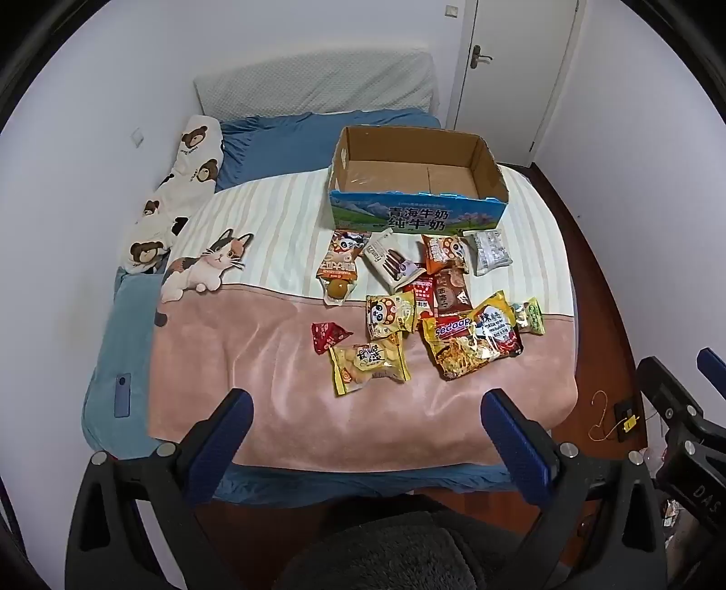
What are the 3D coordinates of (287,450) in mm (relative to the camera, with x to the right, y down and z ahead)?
(-119, 218, 375)

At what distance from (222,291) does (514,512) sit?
1338 mm

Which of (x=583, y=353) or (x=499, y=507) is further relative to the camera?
(x=583, y=353)

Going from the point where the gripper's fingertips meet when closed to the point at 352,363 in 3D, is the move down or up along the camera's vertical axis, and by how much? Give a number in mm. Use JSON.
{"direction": "down", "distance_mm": 49}

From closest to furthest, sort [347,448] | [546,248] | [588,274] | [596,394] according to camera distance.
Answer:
[347,448]
[546,248]
[596,394]
[588,274]

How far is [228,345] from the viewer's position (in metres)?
0.434

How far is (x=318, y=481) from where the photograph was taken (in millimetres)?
404

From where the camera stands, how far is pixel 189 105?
3.721 ft

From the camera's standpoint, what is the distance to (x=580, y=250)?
152.4cm

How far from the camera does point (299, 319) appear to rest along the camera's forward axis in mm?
460

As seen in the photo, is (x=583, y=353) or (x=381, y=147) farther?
(x=583, y=353)

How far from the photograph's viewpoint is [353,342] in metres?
0.436

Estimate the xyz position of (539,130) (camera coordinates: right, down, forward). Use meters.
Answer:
(1.399, -1.423, 1.570)

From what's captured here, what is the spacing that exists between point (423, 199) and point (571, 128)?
207.9 centimetres

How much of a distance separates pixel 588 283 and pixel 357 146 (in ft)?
5.727

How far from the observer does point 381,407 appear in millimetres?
392

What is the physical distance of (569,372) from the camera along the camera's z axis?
0.394m

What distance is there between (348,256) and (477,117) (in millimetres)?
1869

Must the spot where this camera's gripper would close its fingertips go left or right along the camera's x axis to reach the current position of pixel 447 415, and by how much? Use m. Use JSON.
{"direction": "right", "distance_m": 0.123}

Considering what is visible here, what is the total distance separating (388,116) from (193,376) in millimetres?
1618

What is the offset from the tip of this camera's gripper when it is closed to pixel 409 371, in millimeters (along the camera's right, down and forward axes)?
(68, 62, 284)

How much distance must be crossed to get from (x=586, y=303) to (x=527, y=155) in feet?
4.474

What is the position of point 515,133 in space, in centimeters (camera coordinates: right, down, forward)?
(118.5, -136.9, 164.6)

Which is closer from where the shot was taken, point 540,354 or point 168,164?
point 540,354

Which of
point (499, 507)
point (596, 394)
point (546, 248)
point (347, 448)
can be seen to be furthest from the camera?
point (596, 394)

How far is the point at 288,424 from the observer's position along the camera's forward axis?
38.3cm

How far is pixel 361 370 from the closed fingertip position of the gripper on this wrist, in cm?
28.1
